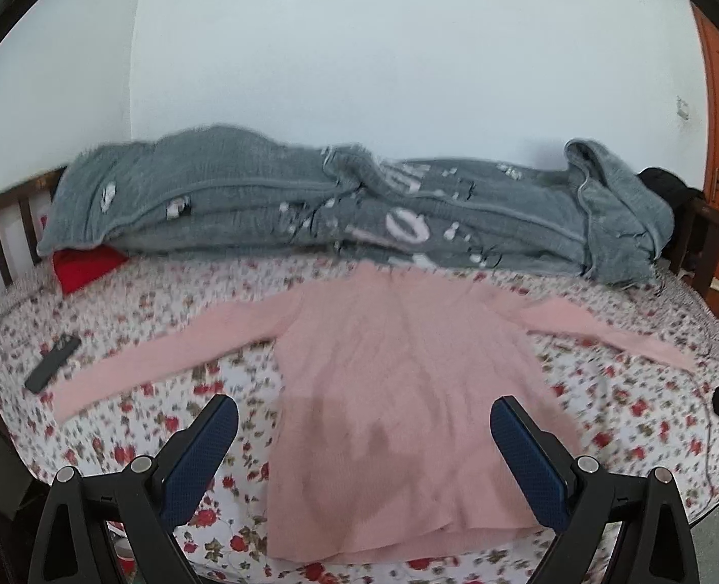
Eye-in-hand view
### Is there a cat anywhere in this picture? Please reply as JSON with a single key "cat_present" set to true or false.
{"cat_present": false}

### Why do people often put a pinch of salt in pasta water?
It seasons the pasta as it cooks, so it tastes better.

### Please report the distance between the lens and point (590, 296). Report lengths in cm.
55.8

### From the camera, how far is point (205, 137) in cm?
65.4

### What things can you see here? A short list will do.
Bed, floral sheet, pink long-sleeved top, grey-blue blanket, gripper fingers

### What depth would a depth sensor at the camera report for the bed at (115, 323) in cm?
44.8

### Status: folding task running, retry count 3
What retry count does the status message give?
The retry count is 3.

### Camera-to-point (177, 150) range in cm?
62.9

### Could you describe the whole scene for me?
A long-sleeved garment is spread out flat on a bed with a flower-patterned sheet, its sleeves stretched to either side. A thick patterned blanket is bunched up along the back against a pale wall. Two dark gripper fingers reach in from the bottom of the view.

